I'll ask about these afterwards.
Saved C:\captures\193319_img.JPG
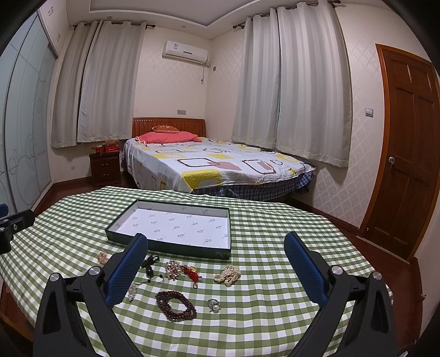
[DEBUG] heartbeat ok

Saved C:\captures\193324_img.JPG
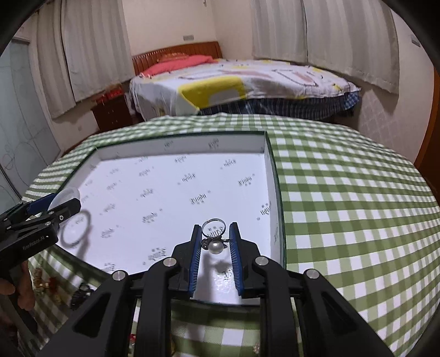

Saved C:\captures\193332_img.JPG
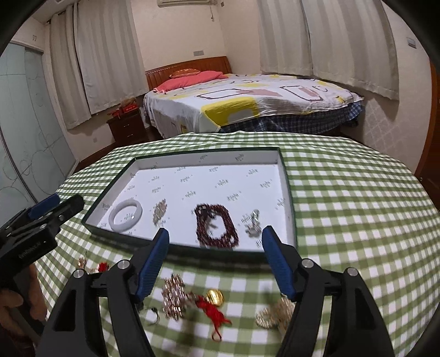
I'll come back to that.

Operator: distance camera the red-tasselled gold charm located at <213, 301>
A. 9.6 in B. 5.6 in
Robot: B.
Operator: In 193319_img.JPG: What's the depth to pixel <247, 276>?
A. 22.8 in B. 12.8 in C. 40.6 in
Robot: B.
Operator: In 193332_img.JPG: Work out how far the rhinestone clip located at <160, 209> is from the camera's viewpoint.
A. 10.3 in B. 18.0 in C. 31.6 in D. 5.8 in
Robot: A.
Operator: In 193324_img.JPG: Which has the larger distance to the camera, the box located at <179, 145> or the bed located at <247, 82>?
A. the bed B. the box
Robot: A.
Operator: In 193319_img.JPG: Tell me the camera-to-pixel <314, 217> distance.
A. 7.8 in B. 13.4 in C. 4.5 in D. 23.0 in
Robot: D.
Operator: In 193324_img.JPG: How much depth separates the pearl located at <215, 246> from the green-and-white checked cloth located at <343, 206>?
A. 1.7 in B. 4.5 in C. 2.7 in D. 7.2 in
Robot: A.
